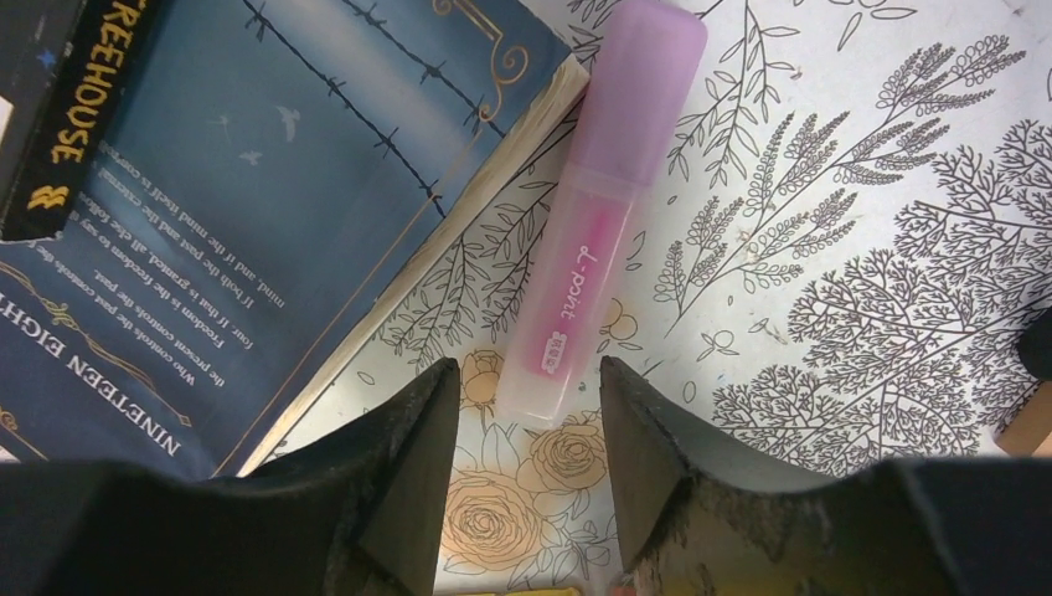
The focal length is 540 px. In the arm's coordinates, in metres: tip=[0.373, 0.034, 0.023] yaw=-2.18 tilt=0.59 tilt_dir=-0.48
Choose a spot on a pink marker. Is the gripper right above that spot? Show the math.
Pink marker: at (596, 236)
Going straight down, the gripper lands at: (530, 363)
Offset right in the image ≈ 0.018 m
Offset up in the image ≈ 0.037 m
Image right, in the arm's axes = (cos(yaw), sin(yaw)) = (cos(-2.18), sin(-2.18)) = (-0.572, -0.820)
Image up, in the arm's axes = (-sin(yaw), cos(yaw)) = (0.820, -0.572)
Move = offset right · image right + offset up · image up = 0.018 · (-0.572, -0.820) + 0.037 · (0.820, -0.572) = (0.020, -0.036) m
New position = tip + move = (0.373, 0.034) + (0.020, -0.036) = (0.393, -0.002) m
Distance to move = √(0.020² + (-0.036)²) = 0.041 m
Lined up (within 0.02 m)? 0.041 ≥ 0.02, so no
